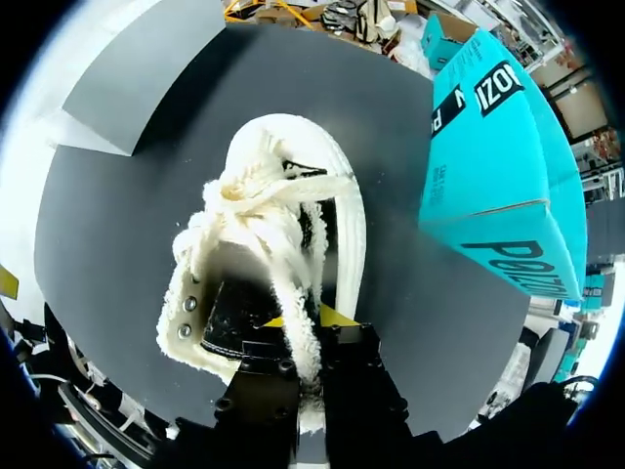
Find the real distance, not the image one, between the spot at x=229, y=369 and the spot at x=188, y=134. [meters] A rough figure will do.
0.24 m.
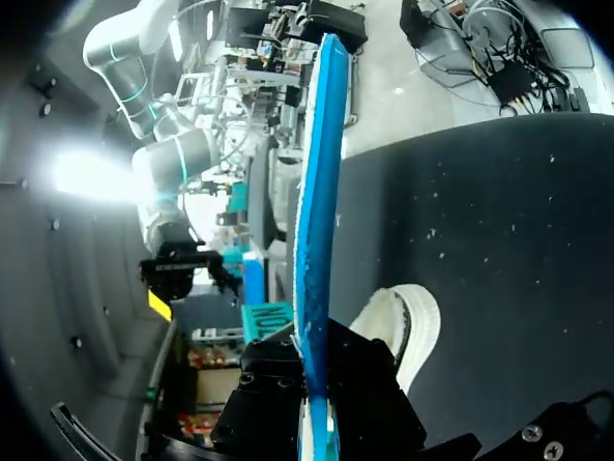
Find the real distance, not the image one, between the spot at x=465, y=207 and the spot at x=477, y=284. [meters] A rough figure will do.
0.07 m.
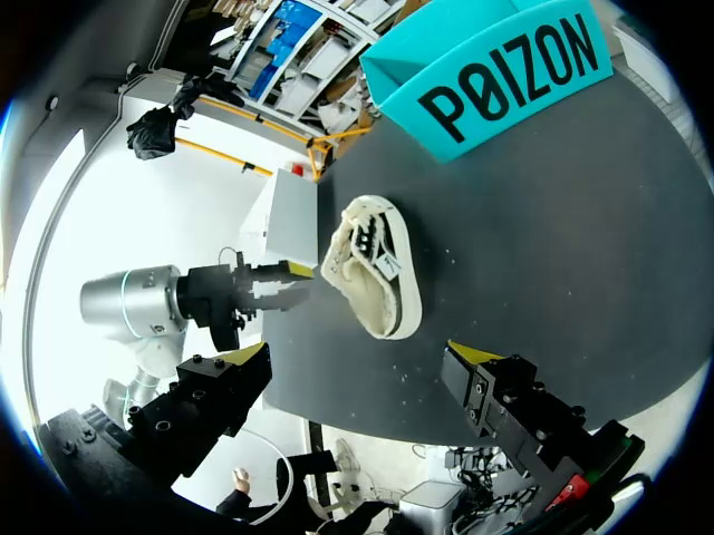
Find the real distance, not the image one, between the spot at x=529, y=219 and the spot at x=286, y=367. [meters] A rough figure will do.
0.65 m.
